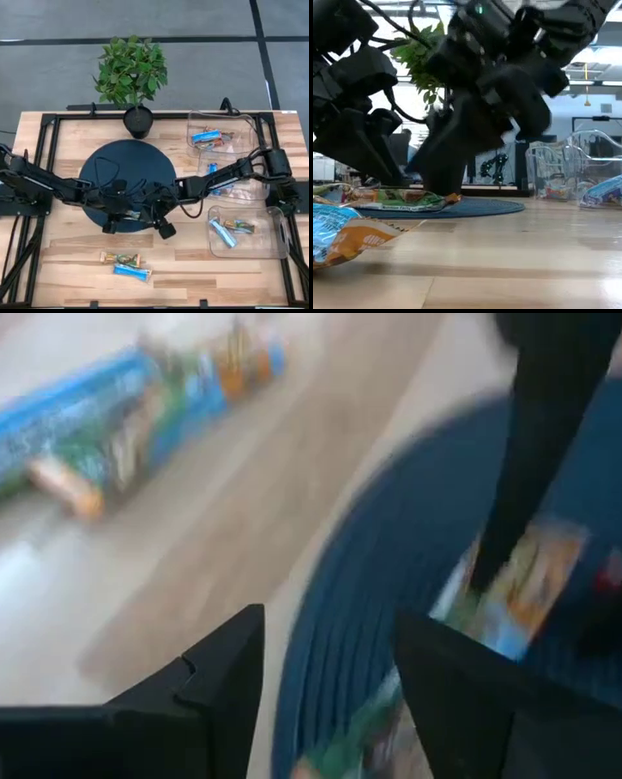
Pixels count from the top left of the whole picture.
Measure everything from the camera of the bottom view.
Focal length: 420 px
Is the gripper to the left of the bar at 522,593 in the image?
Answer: Yep.
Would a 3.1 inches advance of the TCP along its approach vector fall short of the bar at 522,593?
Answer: Nope.
